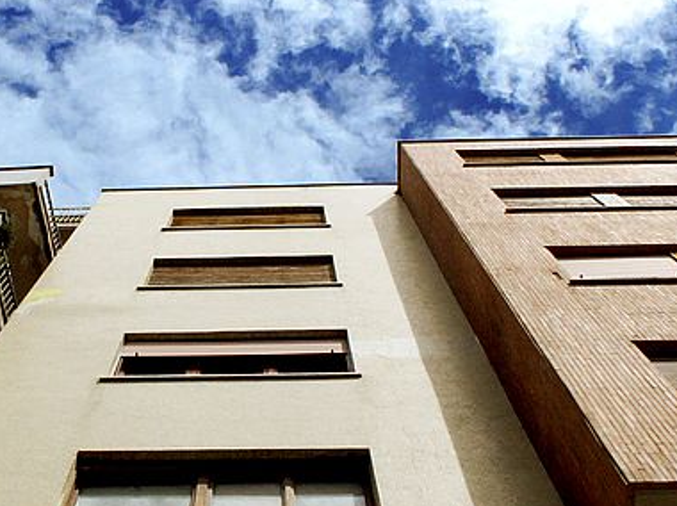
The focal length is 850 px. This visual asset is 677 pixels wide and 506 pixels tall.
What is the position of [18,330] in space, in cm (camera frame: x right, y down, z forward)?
(-386, 92, 974)

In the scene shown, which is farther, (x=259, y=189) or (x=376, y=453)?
(x=259, y=189)

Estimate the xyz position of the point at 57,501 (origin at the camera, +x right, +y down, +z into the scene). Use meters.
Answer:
(-2.24, 1.98, 6.37)

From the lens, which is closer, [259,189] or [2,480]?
[2,480]

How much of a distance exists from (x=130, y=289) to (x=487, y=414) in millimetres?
5447

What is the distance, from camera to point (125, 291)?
11226mm

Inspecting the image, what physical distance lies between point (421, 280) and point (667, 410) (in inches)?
232

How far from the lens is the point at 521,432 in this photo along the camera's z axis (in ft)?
25.2

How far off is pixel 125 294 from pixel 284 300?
2.14m

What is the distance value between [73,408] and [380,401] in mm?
2968

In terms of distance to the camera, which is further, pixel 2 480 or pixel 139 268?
pixel 139 268

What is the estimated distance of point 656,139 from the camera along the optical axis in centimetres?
1893

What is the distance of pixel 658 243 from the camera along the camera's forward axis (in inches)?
441

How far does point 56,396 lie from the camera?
8092 millimetres

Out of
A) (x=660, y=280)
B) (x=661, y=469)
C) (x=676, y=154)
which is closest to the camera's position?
(x=661, y=469)

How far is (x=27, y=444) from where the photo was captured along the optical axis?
7.18m

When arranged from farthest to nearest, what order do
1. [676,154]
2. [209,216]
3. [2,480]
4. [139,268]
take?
[676,154] > [209,216] > [139,268] > [2,480]

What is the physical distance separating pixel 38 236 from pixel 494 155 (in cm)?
912

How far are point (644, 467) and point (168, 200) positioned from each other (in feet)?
40.6

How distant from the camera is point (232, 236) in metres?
14.2

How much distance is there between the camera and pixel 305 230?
47.5 ft

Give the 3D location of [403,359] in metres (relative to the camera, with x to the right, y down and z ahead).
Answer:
(0.66, 1.15, 9.20)

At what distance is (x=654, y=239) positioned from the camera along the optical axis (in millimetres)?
11350
